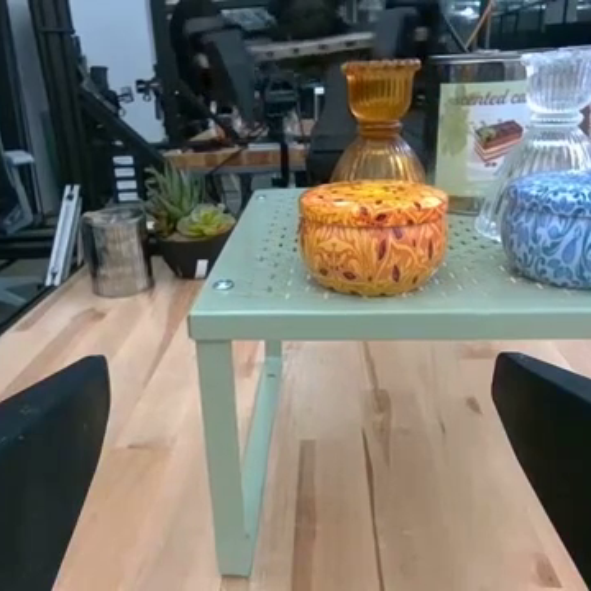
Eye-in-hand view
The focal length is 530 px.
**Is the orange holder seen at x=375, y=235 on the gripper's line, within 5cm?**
yes

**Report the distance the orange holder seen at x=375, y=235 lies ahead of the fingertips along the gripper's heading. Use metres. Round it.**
The axial distance from the jaws to the orange holder seen at x=375, y=235 is 0.10m.

